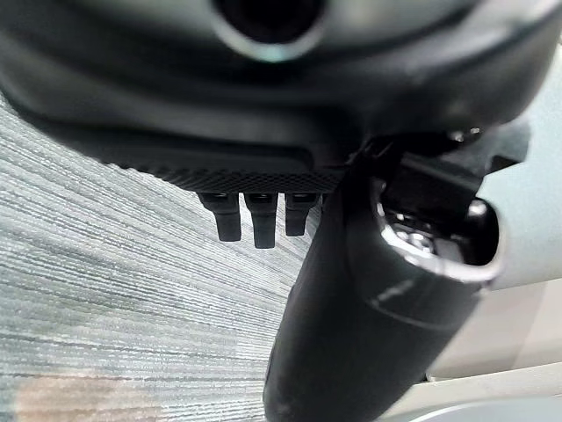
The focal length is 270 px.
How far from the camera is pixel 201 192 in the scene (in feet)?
0.307

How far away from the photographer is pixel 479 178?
59 mm

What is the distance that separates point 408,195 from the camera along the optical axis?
0.062 meters

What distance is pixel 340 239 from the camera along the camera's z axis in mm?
65

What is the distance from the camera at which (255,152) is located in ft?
0.200

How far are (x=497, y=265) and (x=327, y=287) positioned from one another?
0.128ft

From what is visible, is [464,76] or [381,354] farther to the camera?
[381,354]

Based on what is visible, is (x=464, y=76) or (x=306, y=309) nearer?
(x=464, y=76)

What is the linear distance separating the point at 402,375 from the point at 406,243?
0.042 m

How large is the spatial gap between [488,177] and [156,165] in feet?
2.029

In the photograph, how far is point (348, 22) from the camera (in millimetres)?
41

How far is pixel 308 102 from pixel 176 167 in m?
0.037

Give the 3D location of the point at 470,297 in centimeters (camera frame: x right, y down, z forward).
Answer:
(4.1, 1.8, 6.1)

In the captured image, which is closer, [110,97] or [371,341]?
[110,97]

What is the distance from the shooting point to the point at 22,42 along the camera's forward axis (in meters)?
0.041

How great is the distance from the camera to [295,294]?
86mm

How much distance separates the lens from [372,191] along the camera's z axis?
6.2 centimetres

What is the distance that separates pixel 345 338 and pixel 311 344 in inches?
0.50

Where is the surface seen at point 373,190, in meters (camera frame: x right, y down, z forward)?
(0.019, -0.007, 0.062)

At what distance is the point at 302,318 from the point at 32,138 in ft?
0.808

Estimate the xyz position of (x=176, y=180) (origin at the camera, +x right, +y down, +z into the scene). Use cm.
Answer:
(-3.5, -1.2, 7.9)
